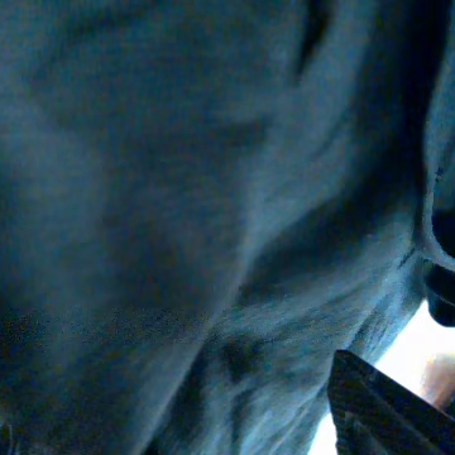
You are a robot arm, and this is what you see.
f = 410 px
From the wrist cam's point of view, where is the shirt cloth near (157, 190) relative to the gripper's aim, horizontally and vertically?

You point straight at the shirt cloth near (157, 190) after moving 5 millimeters to the left and 40 millimeters up.

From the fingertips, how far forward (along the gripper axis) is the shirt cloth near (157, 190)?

In the pointing direction, the distance still to close between the jaws and the shirt cloth near (157, 190) is 15 millimeters.

